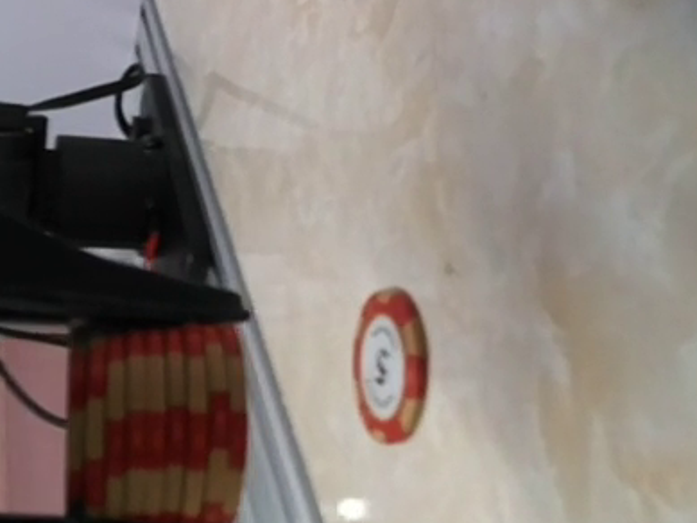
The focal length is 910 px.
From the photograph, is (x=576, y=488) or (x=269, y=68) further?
(x=269, y=68)

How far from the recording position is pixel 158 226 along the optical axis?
489 millimetres

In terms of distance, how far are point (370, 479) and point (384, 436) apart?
0.022 metres

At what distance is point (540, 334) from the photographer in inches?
6.90

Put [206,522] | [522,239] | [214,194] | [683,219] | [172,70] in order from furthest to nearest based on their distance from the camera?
1. [172,70]
2. [214,194]
3. [522,239]
4. [206,522]
5. [683,219]

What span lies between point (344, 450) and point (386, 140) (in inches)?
3.57

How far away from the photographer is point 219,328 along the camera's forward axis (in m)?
0.170

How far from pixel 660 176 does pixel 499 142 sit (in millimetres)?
52

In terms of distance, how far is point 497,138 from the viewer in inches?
7.54

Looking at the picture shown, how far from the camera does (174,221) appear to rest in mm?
460

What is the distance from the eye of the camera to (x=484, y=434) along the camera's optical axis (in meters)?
0.194

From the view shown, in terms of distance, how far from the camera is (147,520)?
15.8cm

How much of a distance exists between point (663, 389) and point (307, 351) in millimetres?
169

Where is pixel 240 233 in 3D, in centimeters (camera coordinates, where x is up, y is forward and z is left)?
(1.2, 38.1, 4.5)

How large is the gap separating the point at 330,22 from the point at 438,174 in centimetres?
9.4

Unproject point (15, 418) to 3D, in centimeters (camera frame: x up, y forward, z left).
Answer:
(-13.1, 71.7, 27.1)

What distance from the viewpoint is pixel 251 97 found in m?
0.371

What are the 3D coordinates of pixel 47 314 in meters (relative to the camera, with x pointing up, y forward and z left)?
(-0.010, 0.160, 0.054)

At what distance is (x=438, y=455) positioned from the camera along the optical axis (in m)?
0.212

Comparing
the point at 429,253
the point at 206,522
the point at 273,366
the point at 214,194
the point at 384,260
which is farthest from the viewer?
the point at 214,194

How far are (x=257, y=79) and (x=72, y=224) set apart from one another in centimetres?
16.5

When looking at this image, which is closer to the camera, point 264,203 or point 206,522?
point 206,522

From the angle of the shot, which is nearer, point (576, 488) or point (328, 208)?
point (576, 488)
